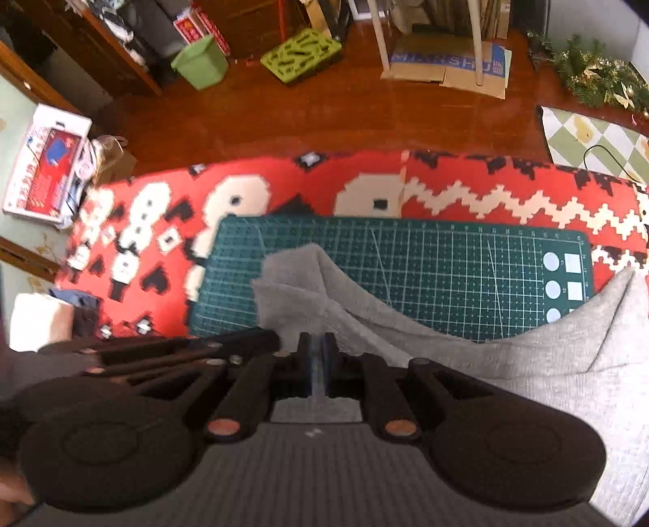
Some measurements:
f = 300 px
Estimate, in the real 3D scene, the distance from the point at (305, 116) to the point at (139, 105). Report lengths in centimeters. Digits only.
=> 145.8
Would you say the point at (121, 66) lies more than 60 centimetres from where the camera is? Write 1 for yes and 0 for no.
=> 1
Does the camera see the point at (378, 54) from a shorter distance than the point at (139, 105)? Write 1 for yes and 0 for no.
=> 1
Give me the depth of the point at (305, 116). Report lengths in centimeters. Digits only.
=> 101.5
Is it more than 8.9 centimetres from the camera to the point at (443, 361)? Write 1 for yes and 0 for no.
=> 1
Which has the lower depth value, the point at (452, 203) or the point at (246, 14)?
=> point at (452, 203)
